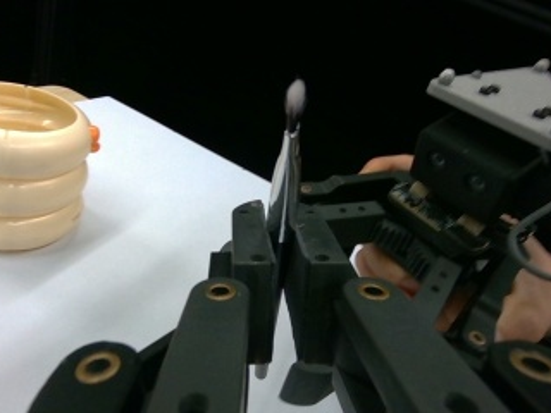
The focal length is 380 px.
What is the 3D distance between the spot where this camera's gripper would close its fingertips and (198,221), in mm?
289

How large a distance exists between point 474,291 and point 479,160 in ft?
0.184

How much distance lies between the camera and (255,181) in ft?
1.684

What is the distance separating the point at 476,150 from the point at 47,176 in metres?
0.254

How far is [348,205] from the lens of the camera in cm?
18.7

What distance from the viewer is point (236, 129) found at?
105.8 centimetres

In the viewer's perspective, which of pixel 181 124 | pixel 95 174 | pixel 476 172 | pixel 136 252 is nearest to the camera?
pixel 476 172

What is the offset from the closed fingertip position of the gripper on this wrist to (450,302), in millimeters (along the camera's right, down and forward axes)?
(77, 35, 57)

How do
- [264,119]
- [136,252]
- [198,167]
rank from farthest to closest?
[264,119] > [198,167] > [136,252]

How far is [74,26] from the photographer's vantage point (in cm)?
116.2

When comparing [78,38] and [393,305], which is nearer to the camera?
[393,305]

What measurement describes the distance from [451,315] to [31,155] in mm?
253

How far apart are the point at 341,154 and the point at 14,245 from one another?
2.694ft

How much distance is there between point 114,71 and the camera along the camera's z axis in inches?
45.68

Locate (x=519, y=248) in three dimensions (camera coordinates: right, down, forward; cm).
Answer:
(10.7, 1.9, 17.5)

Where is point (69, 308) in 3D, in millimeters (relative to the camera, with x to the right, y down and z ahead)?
(-144, 72, 248)

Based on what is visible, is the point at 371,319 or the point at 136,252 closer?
the point at 371,319

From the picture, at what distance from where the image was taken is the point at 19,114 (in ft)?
0.925

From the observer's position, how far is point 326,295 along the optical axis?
0.076 meters

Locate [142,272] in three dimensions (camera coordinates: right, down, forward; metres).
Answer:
(-0.111, 0.055, 0.302)

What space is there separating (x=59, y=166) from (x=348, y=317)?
246 mm

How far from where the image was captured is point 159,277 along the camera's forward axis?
30.5 cm

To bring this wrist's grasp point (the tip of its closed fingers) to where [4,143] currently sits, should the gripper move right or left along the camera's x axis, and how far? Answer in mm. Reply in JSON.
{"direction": "left", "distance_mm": 166}

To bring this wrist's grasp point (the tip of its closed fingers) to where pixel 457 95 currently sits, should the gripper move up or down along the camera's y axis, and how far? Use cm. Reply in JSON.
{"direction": "up", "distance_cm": 5.6}

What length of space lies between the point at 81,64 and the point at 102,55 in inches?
4.10

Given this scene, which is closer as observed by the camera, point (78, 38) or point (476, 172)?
point (476, 172)

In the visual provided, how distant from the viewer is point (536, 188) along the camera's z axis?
16.9 cm
